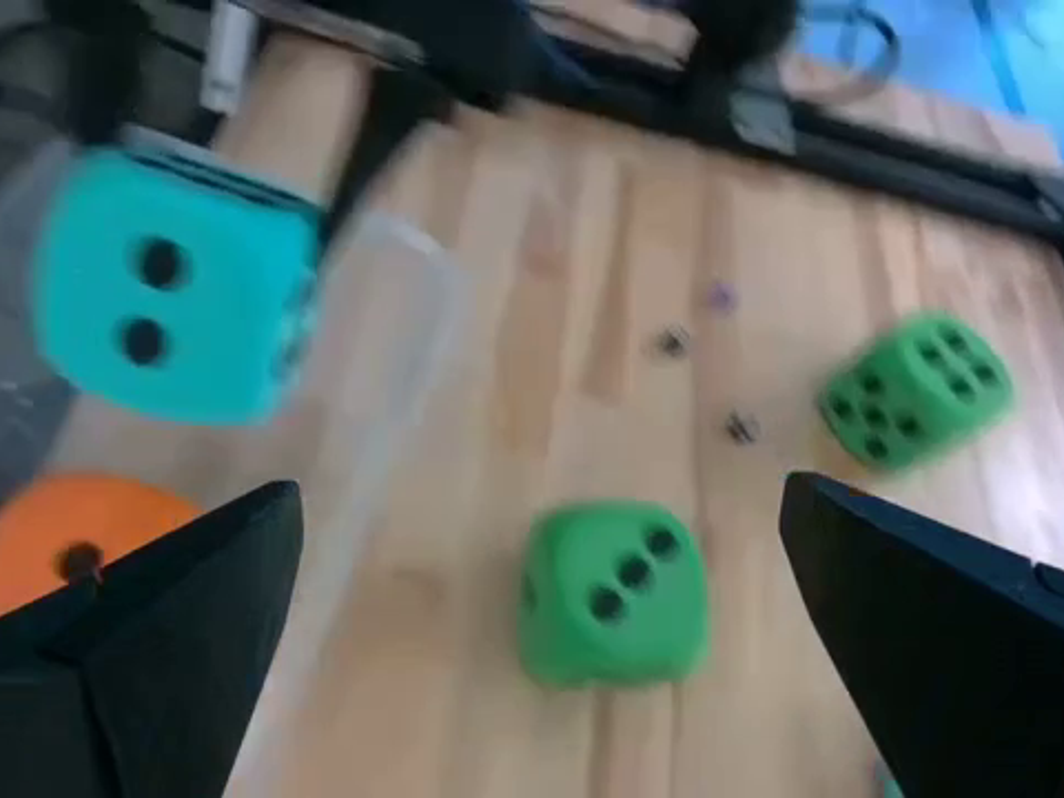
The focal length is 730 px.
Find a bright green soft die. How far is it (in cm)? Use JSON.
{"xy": [615, 573], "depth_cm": 33.6}
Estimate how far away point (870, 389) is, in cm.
46.6
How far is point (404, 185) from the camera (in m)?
0.54
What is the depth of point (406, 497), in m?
0.42
